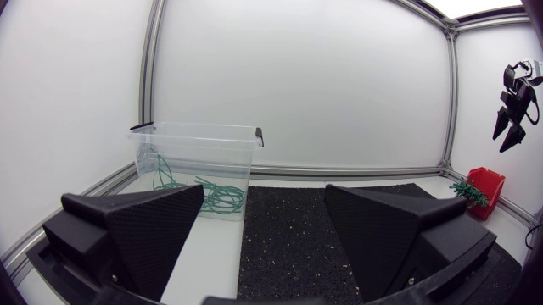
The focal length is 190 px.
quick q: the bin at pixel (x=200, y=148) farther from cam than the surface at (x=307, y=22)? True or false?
false
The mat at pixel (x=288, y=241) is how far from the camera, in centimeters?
around 29.9 cm
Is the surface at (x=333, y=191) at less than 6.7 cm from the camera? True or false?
false
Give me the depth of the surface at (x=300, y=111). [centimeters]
around 61.9 cm
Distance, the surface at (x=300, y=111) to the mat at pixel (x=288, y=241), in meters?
around 0.425 m
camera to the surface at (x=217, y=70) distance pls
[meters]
around 0.586 m
